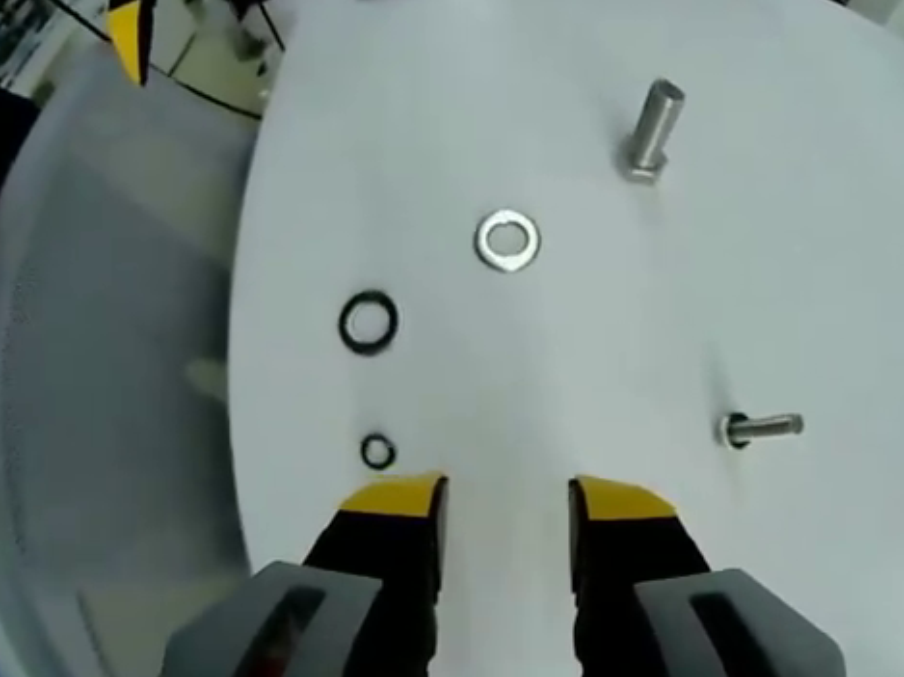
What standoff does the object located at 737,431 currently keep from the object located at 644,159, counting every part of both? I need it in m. approximately 0.137 m
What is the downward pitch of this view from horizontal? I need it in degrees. approximately 74°
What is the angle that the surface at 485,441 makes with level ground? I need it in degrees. approximately 0°
